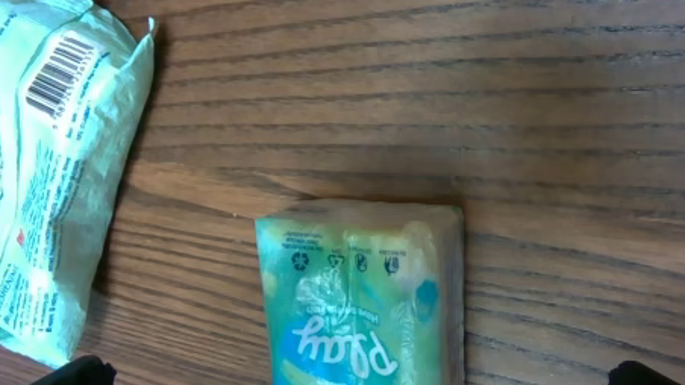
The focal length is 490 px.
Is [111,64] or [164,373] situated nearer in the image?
[111,64]

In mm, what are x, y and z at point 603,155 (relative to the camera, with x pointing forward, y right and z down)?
(118, 65, -9)

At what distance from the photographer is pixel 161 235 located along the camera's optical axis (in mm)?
176

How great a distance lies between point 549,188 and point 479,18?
47 mm

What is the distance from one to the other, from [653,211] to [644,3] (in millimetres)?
49

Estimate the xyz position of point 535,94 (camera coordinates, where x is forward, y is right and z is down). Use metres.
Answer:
(0.122, 0.049, -0.025)

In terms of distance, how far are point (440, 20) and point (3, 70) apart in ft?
0.42

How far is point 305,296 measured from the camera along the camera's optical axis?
0.12 meters

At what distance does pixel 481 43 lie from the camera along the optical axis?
0.12 m

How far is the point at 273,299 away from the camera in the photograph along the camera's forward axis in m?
0.13

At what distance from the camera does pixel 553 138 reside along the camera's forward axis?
122mm

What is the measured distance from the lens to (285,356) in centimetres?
13.1

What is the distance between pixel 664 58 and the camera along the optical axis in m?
0.11

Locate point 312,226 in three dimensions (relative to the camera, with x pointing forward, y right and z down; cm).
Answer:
(12.4, -0.7, 0.9)

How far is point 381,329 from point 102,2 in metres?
0.14

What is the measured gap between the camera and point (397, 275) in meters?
0.11

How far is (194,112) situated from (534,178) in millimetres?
106

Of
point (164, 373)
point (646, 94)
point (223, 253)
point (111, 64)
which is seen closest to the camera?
point (646, 94)

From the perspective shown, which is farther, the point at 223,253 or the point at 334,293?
the point at 223,253

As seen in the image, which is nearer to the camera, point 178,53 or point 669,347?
point 669,347

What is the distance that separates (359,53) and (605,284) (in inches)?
3.55

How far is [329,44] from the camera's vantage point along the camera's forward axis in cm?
14.0

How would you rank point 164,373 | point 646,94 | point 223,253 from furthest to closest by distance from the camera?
point 164,373 → point 223,253 → point 646,94
